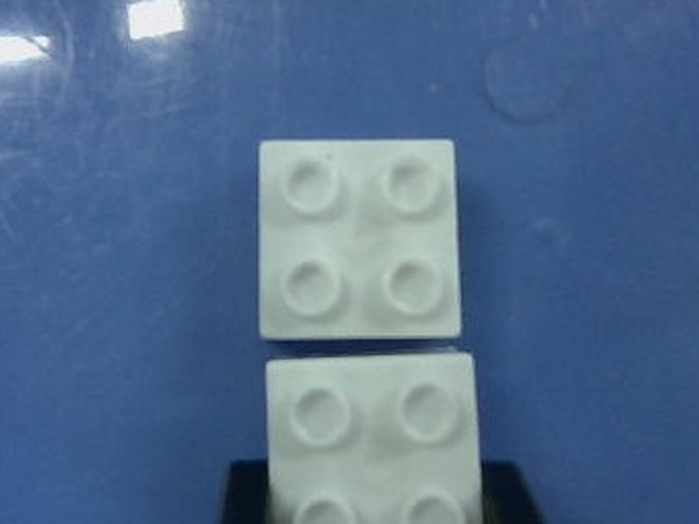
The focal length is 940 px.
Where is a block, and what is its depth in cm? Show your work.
Location: (372, 435)
Edge pixels: (268, 469), (477, 461)
Span in the image = √((477 − 268)² + (469 − 461)²) = 209 px
Actual span ≈ 3.2 cm
Depth = focal length × actual span / span in the image = 940 × 3.2 / 209 = 14.4 cm
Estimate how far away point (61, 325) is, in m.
0.165
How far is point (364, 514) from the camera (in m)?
0.143
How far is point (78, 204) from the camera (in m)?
0.169
